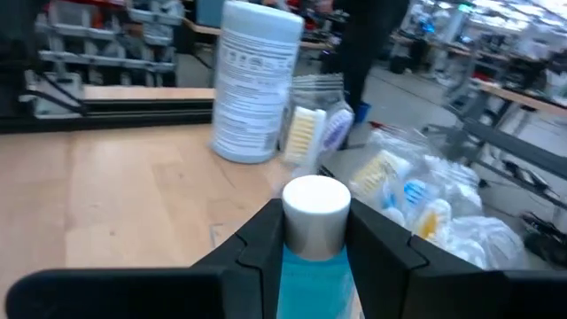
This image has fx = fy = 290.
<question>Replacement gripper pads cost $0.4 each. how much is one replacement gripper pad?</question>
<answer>One replacement gripper pad costs $0.4.</answer>
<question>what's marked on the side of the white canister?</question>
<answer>Small printed text</answer>
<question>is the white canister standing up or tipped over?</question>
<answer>Standing upright</answer>
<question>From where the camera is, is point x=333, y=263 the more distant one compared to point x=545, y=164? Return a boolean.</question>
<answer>false</answer>
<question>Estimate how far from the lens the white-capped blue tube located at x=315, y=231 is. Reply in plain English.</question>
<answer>It's 0.09 m away.</answer>
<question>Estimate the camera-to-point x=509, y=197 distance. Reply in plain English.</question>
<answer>Somewhere near 2.44 m.</answer>
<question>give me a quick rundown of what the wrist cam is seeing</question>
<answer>Two black gripper fingers are around an object with a round white top and a blue-teal body, over a light wooden tabletop. Behind it are a white canister with printed text and some clear plastic bags with white, yellow and blue items in them. The background is a blurry workspace with more tables and equipment.</answer>
